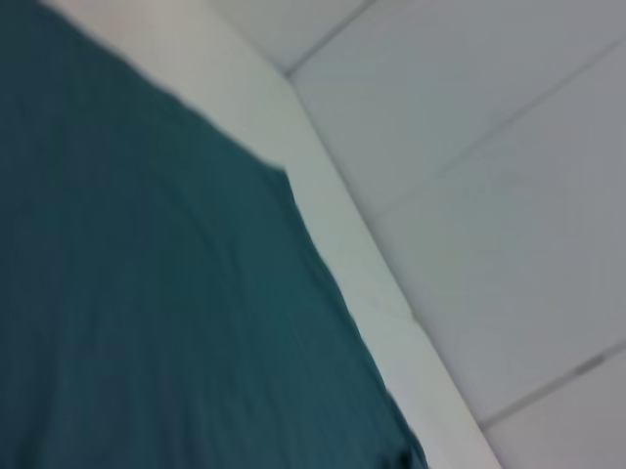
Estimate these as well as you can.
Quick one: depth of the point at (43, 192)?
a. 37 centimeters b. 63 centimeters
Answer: a.
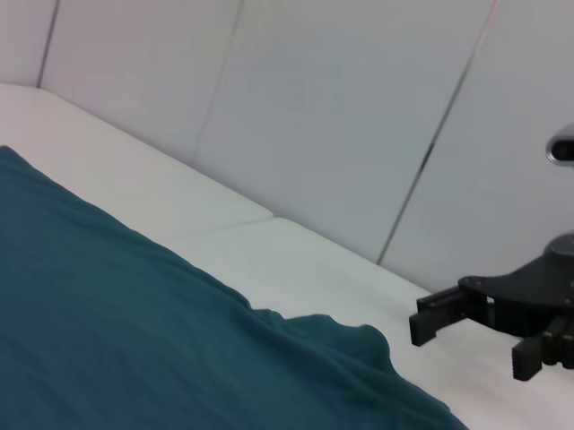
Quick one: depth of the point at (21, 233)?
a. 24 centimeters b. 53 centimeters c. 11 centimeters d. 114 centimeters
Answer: b.
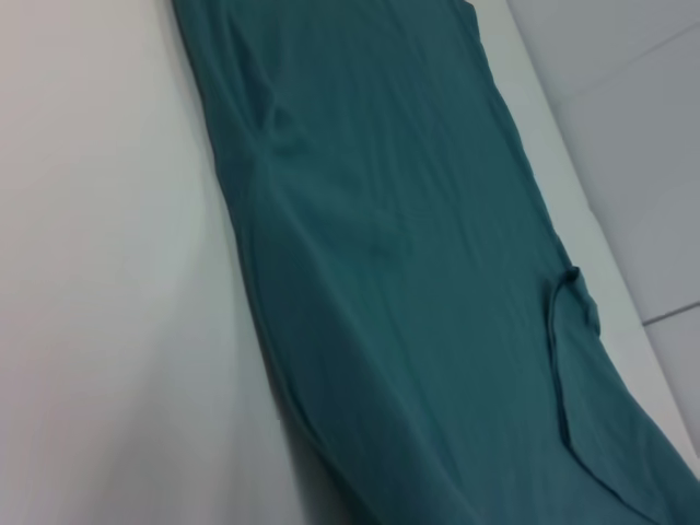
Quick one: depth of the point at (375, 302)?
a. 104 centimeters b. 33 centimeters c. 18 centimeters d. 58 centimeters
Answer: b.
